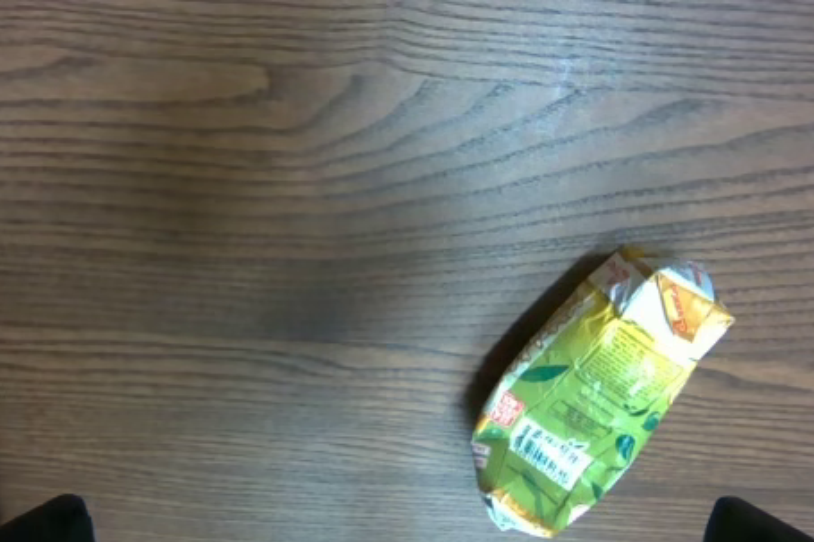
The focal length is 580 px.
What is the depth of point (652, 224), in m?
0.267
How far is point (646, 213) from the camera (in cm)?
26.5
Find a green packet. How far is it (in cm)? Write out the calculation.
Pixel: (594, 378)
Endpoints: (492, 519), (685, 261)
Size in the image = √((685 − 492)² + (519 − 261)²) = 322 px
Physical size ≈ 14.1 cm
Distance from the camera = focal length × physical size ÷ size in the image = 580 × 14.1 ÷ 322 = 25.4 cm
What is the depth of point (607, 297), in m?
0.240
